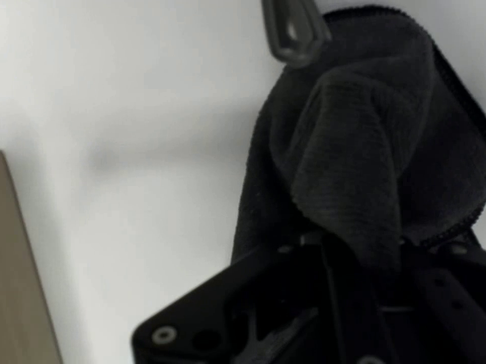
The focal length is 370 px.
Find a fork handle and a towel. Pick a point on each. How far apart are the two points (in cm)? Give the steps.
Fork handle: at (298, 33), depth ≈ 11.6 cm
Towel: at (349, 167), depth ≈ 11.5 cm
Gap across the image ≈ 4.5 cm
Depth gap = 11.6 - 11.5 = 0.1 cm
Distance = √(gap across the image² + depth gap²) = √(4.5² + 0.1²) = 4.5 cm
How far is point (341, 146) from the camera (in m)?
0.12
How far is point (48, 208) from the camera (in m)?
0.17
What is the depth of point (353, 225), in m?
0.11
